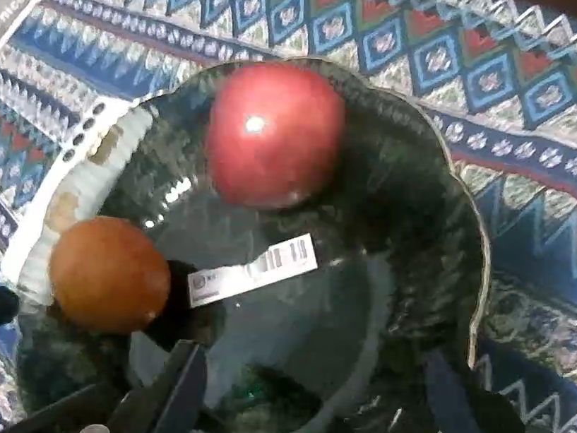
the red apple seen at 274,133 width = 2.4 inches
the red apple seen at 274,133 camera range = 6.9 inches
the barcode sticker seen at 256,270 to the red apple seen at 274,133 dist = 3.2 inches
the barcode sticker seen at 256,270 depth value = 9.0 inches
